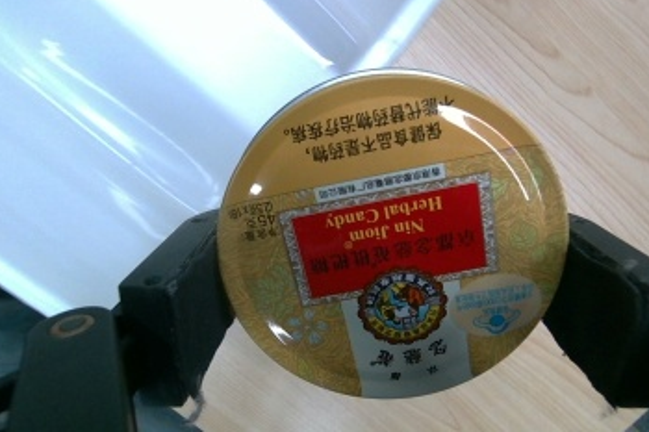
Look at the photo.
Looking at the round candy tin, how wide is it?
The round candy tin measures 6.8 centimeters across.
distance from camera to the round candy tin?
The camera sees the round candy tin at a depth of 7.7 centimeters.
